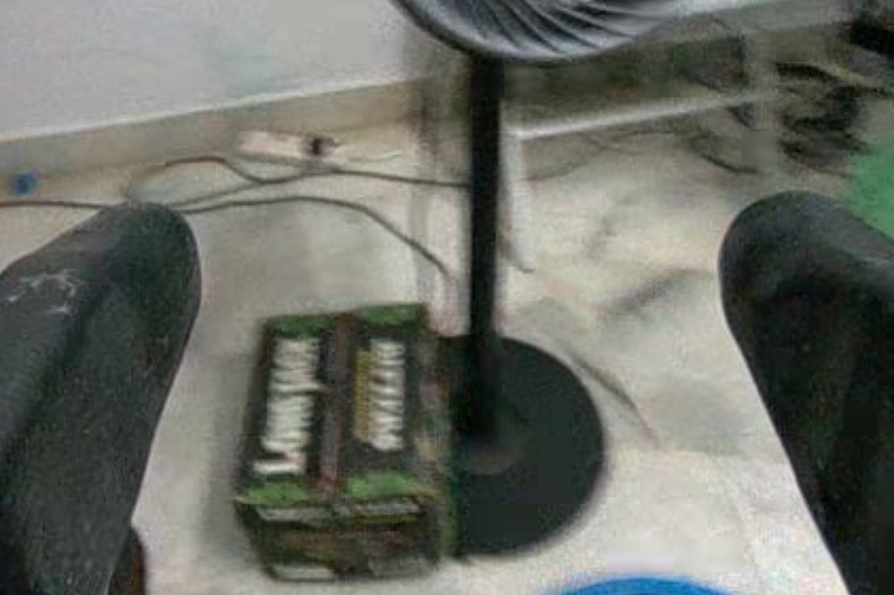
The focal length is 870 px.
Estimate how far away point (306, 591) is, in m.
0.852
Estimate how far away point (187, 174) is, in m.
1.356
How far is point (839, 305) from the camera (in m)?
0.079
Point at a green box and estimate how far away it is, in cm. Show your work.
Pixel: (350, 441)
Edges: (339, 313), (345, 576)
Span in the image = sqrt((345 - 339)**2 + (576 - 313)**2) = 263 px
Physical span ~ 25.8 cm
Distance = focal length * physical span / span in the image = 870 * 25.8 / 263 = 85.3 cm
